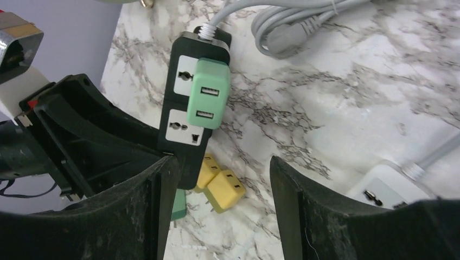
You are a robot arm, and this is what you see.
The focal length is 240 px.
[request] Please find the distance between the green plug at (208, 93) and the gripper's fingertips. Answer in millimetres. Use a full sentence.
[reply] The separation between the fingertips and the green plug at (208, 93) measures 47 mm.
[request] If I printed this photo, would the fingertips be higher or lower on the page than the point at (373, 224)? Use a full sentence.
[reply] In the photo, the fingertips appear higher than the point at (373, 224).
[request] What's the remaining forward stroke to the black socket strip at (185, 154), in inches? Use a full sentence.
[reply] Counting only the direction the gripper points, the black socket strip at (185, 154) is ahead of the jaw tips by 2.1 in.
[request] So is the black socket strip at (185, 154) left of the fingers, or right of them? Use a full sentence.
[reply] To center on the black socket strip at (185, 154), the arm must translate left.
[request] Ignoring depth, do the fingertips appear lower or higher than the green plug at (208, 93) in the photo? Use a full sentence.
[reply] In the photo, the fingertips appear lower than the green plug at (208, 93).
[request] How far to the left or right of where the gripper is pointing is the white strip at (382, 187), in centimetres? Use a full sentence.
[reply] Laterally, the white strip at (382, 187) lies away from the gripper tips by 13.4 cm to the right.
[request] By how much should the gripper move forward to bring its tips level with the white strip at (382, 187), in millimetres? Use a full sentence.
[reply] Looking down the gripper's axis, the fingertips are behind the white strip at (382, 187) by 10 mm.
